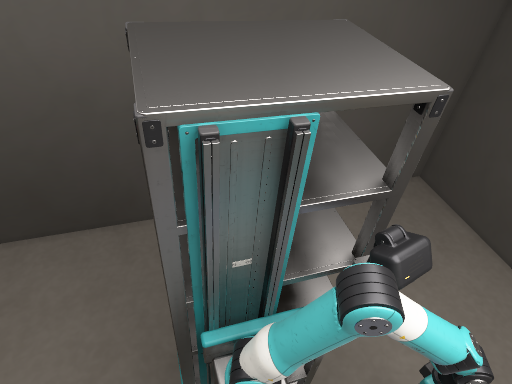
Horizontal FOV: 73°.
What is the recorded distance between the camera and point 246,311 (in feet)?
2.94

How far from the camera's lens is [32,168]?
6.548 feet

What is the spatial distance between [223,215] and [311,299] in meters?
0.62

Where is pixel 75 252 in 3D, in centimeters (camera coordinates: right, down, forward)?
(-118.7, 39.8, 227.2)

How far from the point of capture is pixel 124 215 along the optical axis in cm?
243.6

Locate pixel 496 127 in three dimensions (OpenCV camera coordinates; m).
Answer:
(1.671, -0.448, 2.402)

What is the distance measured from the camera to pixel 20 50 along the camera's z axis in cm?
159.4

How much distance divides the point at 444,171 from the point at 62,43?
283.8 centimetres

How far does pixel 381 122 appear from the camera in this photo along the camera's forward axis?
2580 millimetres

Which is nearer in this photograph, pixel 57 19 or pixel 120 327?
pixel 57 19

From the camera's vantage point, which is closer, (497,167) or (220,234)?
(220,234)

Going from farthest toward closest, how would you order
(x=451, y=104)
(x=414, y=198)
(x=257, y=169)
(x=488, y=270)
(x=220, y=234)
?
(x=414, y=198), (x=451, y=104), (x=488, y=270), (x=220, y=234), (x=257, y=169)

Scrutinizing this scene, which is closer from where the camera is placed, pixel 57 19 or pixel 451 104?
pixel 57 19

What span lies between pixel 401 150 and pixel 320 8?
1499mm

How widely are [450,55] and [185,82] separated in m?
2.44

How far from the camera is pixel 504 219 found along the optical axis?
2.44 meters

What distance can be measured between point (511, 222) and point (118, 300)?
2645 millimetres

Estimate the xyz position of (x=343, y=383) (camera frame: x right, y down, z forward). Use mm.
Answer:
(455, 995, 1796)

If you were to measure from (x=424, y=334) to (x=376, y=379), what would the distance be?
152.3cm

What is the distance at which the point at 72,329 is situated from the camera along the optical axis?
74.70 inches

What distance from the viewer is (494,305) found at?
2.21 meters

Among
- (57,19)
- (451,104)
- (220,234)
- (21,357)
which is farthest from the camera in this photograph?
(451,104)

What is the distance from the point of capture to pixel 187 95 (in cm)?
50.2
